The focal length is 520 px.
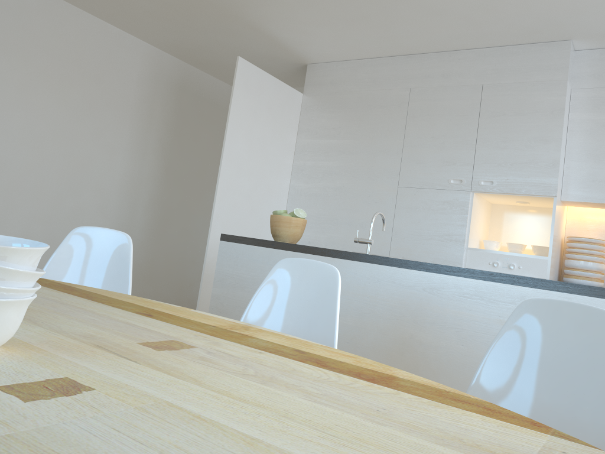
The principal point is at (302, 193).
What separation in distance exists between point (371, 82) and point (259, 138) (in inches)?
44.1

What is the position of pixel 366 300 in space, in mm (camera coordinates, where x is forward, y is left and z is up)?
(2387, -290, -486)

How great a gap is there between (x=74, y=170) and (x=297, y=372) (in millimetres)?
4244

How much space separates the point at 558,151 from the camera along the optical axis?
12.2ft

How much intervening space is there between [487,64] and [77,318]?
3807 millimetres

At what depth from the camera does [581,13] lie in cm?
341

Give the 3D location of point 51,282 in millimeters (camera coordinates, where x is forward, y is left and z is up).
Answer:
(1549, 745, -263)

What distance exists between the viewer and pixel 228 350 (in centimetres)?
98

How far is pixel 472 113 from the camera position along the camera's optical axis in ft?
13.5

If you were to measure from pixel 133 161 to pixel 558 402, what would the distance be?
4.56 metres

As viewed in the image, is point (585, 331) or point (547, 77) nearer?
point (585, 331)

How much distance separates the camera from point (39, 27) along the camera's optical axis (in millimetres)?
4256

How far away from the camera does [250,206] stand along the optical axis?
4.50 metres

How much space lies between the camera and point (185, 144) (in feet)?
18.5

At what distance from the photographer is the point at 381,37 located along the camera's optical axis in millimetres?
4229

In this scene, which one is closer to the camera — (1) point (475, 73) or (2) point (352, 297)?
(2) point (352, 297)

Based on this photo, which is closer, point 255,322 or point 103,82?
point 255,322

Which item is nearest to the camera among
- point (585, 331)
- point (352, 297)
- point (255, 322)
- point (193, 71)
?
point (585, 331)

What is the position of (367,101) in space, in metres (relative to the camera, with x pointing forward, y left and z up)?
(4.64, -0.58, 0.82)

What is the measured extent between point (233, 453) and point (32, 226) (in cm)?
437

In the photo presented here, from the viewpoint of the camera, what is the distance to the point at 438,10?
3655mm

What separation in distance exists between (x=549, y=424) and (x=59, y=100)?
4.37m

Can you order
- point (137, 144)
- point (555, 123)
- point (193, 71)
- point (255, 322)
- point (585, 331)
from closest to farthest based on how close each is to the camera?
point (585, 331) → point (255, 322) → point (555, 123) → point (137, 144) → point (193, 71)
